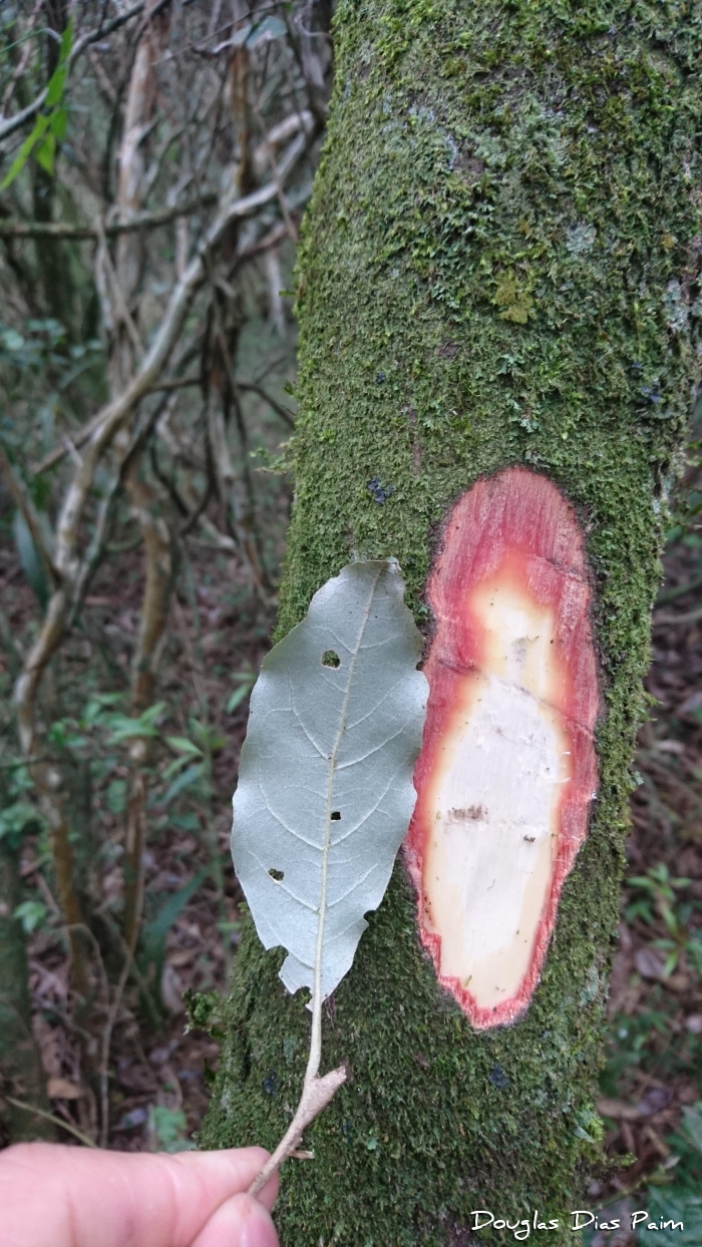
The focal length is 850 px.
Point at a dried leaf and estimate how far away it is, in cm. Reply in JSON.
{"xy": [329, 771], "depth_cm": 17.8}
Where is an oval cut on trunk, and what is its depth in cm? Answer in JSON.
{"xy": [505, 742], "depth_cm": 17.2}
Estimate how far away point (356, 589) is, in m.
0.17
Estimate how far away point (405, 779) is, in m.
0.17
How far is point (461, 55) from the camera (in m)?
0.17
